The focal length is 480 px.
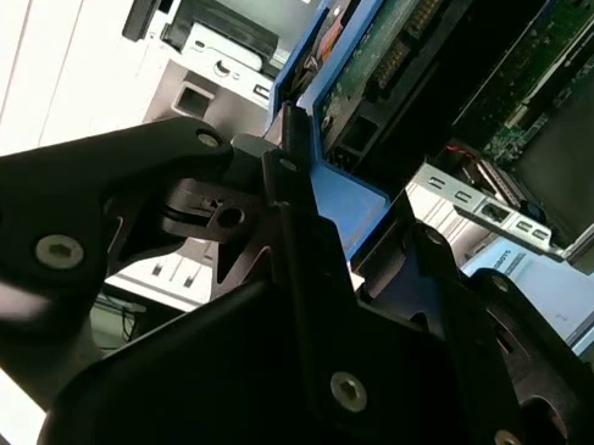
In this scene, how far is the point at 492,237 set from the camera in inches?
20.69

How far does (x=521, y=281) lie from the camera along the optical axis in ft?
1.794

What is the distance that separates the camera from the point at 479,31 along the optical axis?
0.381 ft

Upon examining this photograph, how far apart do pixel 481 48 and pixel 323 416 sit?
0.321 feet

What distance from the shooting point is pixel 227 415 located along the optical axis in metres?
0.063

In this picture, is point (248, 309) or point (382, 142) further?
point (382, 142)

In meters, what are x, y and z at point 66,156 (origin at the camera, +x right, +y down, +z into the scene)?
(-0.040, -0.012, 0.084)

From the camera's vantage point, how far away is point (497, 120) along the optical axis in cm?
38.4

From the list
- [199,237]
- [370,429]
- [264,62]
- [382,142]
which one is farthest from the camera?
[264,62]

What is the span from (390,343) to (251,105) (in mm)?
393

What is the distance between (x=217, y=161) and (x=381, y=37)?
6.2 cm

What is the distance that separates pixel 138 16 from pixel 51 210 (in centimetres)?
21.0

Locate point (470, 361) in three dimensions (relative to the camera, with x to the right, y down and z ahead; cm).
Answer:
(3.0, 2.4, 8.4)

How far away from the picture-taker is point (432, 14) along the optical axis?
117mm

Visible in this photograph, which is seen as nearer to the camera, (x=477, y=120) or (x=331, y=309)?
(x=331, y=309)

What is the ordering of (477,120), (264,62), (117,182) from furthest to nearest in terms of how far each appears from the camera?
1. (477,120)
2. (264,62)
3. (117,182)

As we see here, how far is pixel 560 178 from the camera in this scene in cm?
40.3

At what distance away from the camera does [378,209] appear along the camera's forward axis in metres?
0.136

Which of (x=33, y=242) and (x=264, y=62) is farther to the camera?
(x=264, y=62)

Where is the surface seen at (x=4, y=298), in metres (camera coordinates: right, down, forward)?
(-0.039, 0.010, 0.064)

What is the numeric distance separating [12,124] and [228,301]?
480 millimetres

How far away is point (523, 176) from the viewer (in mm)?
454

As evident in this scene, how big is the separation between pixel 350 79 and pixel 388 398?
0.096 m
